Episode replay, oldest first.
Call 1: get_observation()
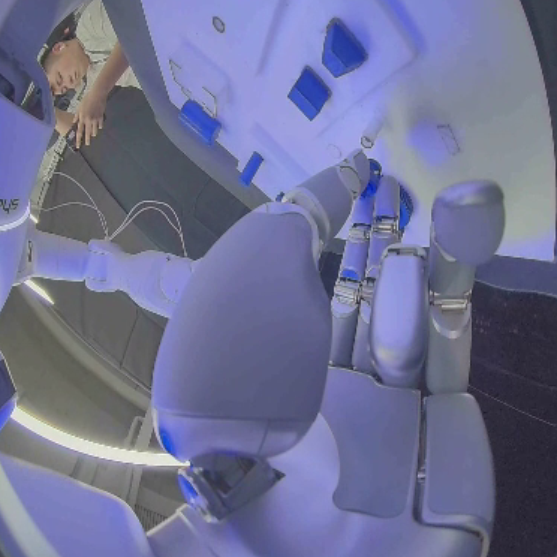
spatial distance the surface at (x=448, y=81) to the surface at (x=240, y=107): 20.9 cm
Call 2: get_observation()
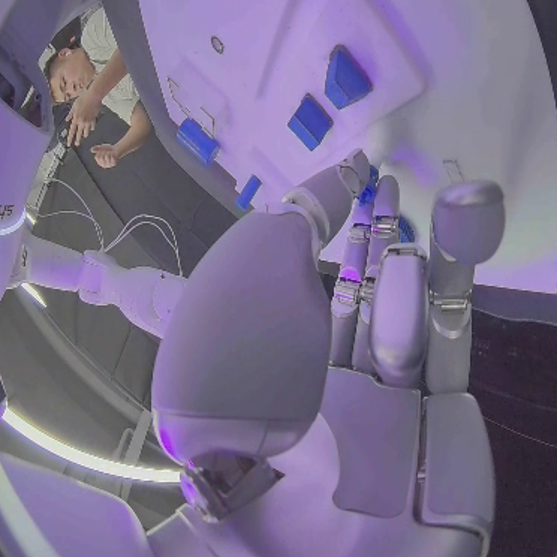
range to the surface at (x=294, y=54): 8.6 cm
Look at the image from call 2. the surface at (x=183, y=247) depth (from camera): 123.5 cm
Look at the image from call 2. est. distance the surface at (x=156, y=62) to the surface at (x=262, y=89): 20.7 cm
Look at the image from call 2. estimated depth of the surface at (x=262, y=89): 12.6 cm
